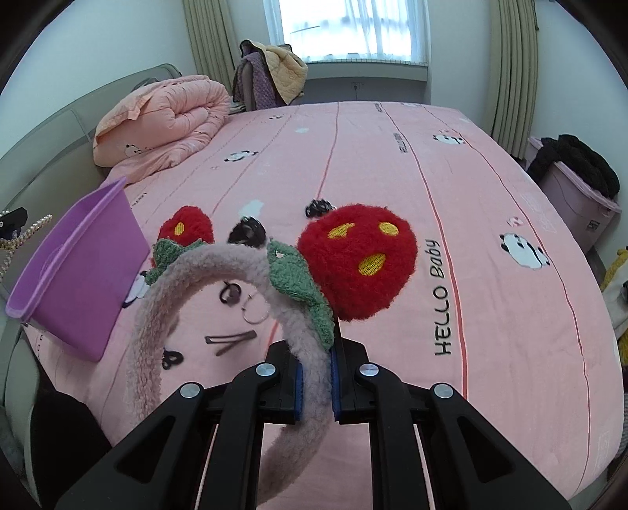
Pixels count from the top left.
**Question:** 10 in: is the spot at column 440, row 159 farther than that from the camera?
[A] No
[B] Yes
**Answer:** [B]

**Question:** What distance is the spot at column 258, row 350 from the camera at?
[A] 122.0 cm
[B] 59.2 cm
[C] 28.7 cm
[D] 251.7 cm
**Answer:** [C]

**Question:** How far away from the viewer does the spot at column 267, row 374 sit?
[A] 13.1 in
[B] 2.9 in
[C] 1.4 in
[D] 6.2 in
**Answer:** [B]

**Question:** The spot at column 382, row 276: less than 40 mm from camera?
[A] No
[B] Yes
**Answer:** [A]

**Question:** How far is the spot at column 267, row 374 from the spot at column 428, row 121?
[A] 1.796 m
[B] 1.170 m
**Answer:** [B]

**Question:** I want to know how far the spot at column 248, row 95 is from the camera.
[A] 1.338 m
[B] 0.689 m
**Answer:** [A]

